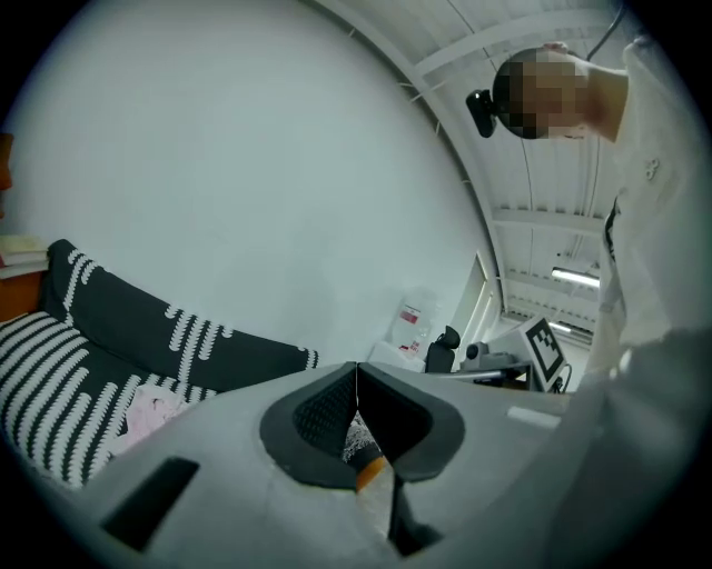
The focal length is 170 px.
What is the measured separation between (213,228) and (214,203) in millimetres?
105

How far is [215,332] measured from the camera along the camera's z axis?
1.949 feet

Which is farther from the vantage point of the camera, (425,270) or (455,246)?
(455,246)

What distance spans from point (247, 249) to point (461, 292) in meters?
2.263

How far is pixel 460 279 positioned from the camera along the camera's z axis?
6.071 feet

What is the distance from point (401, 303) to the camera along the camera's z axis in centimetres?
129.7

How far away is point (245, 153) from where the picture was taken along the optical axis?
0.562 meters

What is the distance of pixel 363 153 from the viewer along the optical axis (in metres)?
0.878

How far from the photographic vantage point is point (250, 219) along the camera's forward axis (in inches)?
25.48

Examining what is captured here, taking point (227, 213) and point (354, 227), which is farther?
point (354, 227)

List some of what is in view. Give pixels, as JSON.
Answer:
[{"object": "cloth", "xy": [150, 411]}]

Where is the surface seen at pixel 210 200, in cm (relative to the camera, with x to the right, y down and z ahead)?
(-60.8, -34.0, 53.3)

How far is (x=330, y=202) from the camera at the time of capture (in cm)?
84.0

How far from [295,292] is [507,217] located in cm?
240.3

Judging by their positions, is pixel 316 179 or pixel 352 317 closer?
pixel 316 179

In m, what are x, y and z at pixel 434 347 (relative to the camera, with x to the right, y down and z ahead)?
(0.609, 0.513, 1.196)

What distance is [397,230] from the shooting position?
1.137m

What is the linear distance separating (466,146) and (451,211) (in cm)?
66.4
